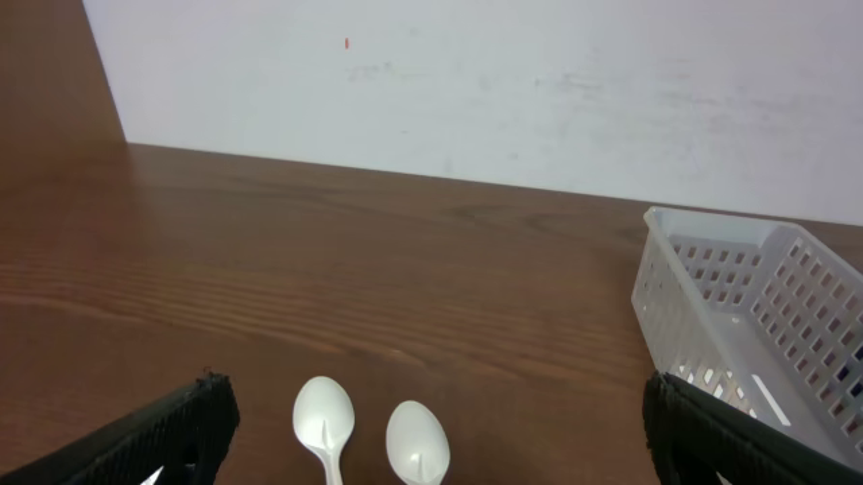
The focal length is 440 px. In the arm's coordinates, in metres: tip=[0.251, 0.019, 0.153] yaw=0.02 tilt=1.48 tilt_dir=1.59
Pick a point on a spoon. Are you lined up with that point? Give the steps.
Spoon: pixel (321, 406)
Where the gripper would land if lowered vertically: below the picture
Offset right in the picture ≈ -0.061 m
Offset up in the picture ≈ 0.126 m
Picture right, in the arm's axes = (cos(yaw), sin(yaw)) = (cos(0.02), sin(0.02)) = (1.000, 0.020)
Picture up, in the arm's axes = (-sin(yaw), cos(yaw)) = (-0.020, 1.000)
Move = offset right × picture right + offset up × picture up = -0.061 × (1.000, 0.020) + 0.126 × (-0.020, 1.000) = (-0.064, 0.125) m
Target = tip + move = (0.251, 0.019) + (-0.064, 0.125) = (0.187, 0.144) m
Distance to move = √((-0.064)² + 0.125²) = 0.140 m
Lined up (within 0.02 m)? 0.140 ≥ 0.02, so no
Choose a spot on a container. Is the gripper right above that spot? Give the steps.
Container: pixel (747, 295)
Where the gripper would land if lowered vertically: below the picture
Offset right in the picture ≈ 0.296 m
Offset up in the picture ≈ 0.252 m
Picture right, in the arm's axes = (cos(yaw), sin(yaw)) = (cos(0.02), sin(0.02)) = (1.000, 0.020)
Picture up, in the arm's axes = (-sin(yaw), cos(yaw)) = (-0.020, 1.000)
Move = offset right × picture right + offset up × picture up = 0.296 × (1.000, 0.020) + 0.252 × (-0.020, 1.000) = (0.291, 0.258) m
Target = tip + move = (0.251, 0.019) + (0.291, 0.258) = (0.542, 0.277) m
Distance to move = √(0.291² + 0.258²) = 0.389 m
Lined up (within 0.02 m)? 0.389 ≥ 0.02, so no
